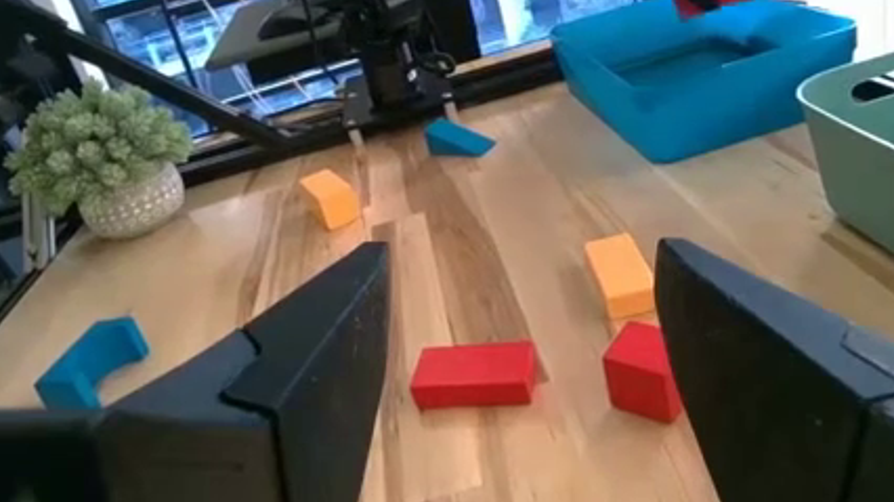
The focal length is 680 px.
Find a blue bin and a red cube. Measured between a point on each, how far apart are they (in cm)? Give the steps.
Blue bin: at (743, 64), depth: about 49.9 cm
Red cube: at (643, 389), depth: about 30.2 cm
Offset in the image plane: about 21.1 cm
Depth offset = 49.9 - 30.2 = 19.7 cm
Total distance = sqrt(offset in the image plane^2 + depth offset^2) = sqrt(21.1^2 + 19.7^2) = 28.9 cm
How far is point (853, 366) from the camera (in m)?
0.07
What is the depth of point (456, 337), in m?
0.40
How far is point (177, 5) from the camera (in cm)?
303.1
